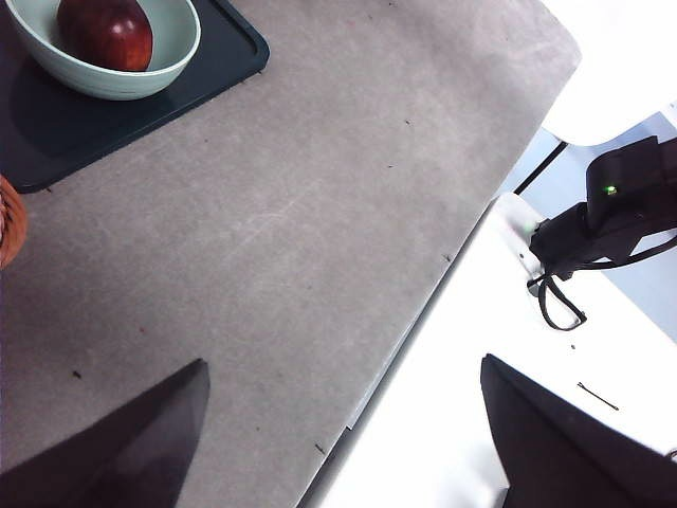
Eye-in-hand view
Prompt: Do we move right or left to line up with the wicker basket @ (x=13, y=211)?
Response: Left, no doubt.

Prompt: What planar move lines the claw up with the apple, no forward motion?
Response: 15.9 centimeters to the left and 9.6 centimeters up should do it.

Prompt: How far ahead of the fingertips, along the approach axis, is the bowl @ (x=175, y=21)?
Response: Something like 30.6 centimeters.

Prompt: What is the forward (approach-axis) distance from the jaw tips to the wicker basket?
Response: 12.7 centimeters in the pointing direction.

Prompt: Give the along-axis distance from the fingertip plane to the apple.
Response: Still 24.5 centimeters.

